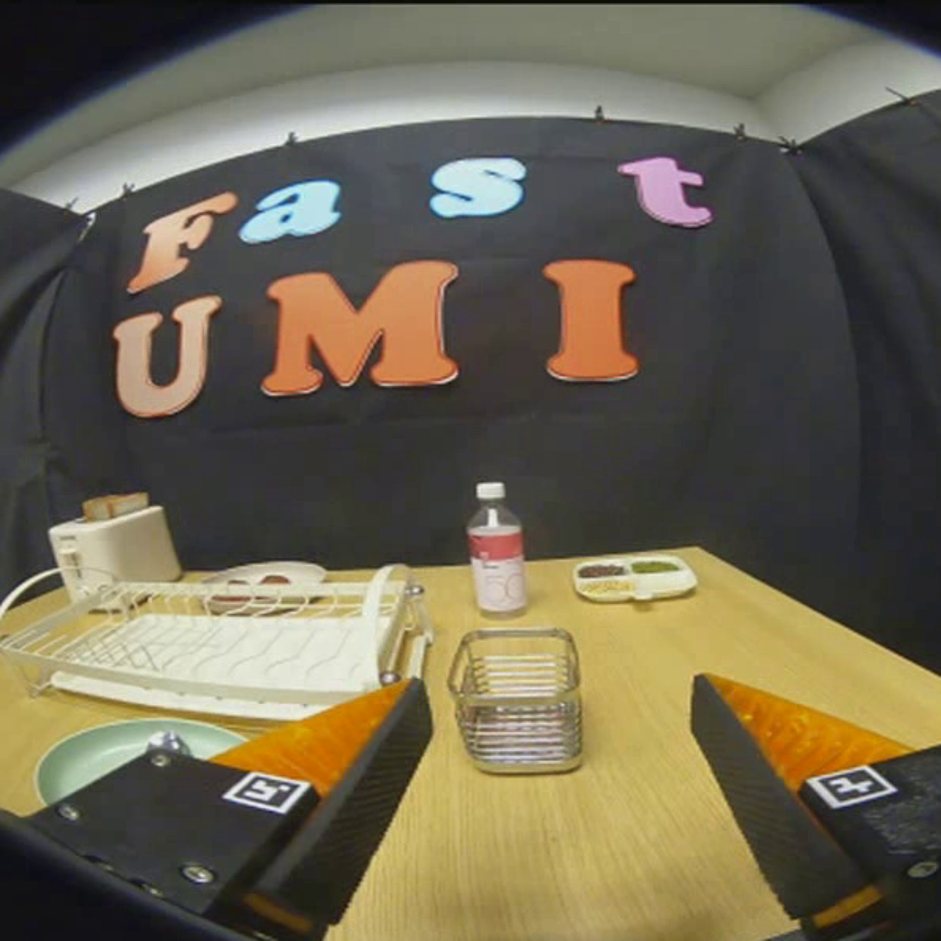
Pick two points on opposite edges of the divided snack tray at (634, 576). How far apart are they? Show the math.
Actual span ≈ 16.4 cm
Edge pixels: (573, 581), (694, 576)
Apparent span = √((694 - 573)² + (581 - 576)²) = 121 px
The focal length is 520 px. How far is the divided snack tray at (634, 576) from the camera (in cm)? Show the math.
Depth = focal length · actual span / apparent span = 520 · 16.4 / 121 = 70.5 cm
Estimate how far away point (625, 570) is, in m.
0.72
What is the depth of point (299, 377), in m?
0.82
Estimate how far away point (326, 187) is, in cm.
76.3
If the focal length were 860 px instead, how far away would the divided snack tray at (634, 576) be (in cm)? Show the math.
Depth = focal length · actual span / apparent span = 860 · 16.4 / 121 = 116.6 cm
